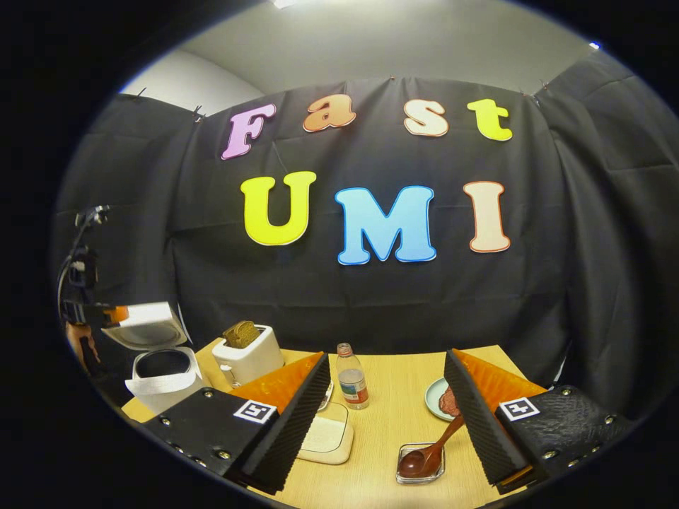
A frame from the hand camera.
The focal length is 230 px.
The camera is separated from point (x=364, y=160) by 755 millimeters.
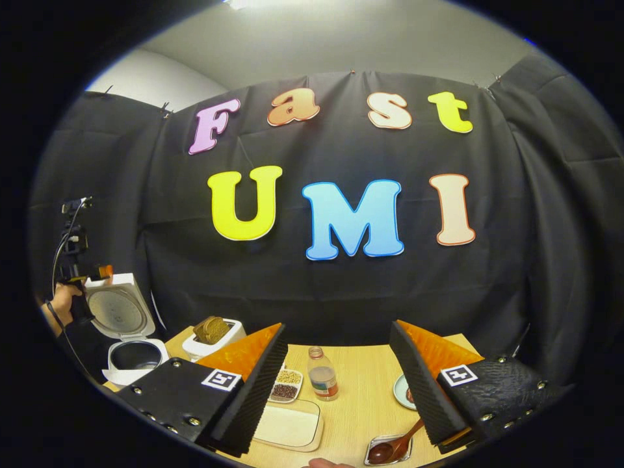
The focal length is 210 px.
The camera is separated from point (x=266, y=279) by 748 millimeters.
